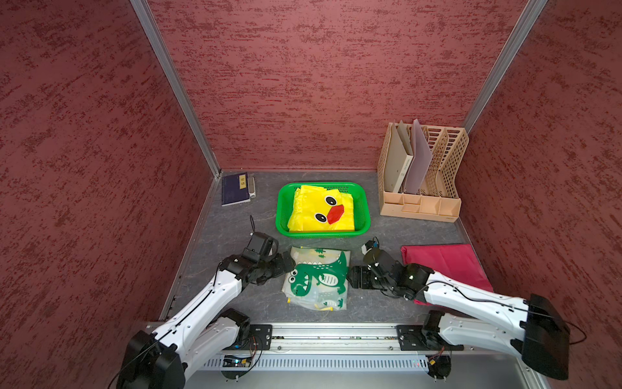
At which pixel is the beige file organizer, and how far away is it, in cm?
(419, 170), 102.0 cm
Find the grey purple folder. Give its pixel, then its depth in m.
(422, 156), 0.952 m
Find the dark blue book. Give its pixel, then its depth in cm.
(235, 188), 114.3 cm
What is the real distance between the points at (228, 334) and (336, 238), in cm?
51.7
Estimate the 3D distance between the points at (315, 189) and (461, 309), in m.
0.69
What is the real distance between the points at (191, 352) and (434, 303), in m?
0.55
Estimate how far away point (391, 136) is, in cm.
100.7
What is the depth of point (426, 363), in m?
0.72
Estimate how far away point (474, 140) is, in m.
1.02
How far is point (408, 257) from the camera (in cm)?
90.3
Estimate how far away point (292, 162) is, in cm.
123.3
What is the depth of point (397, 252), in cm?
96.0
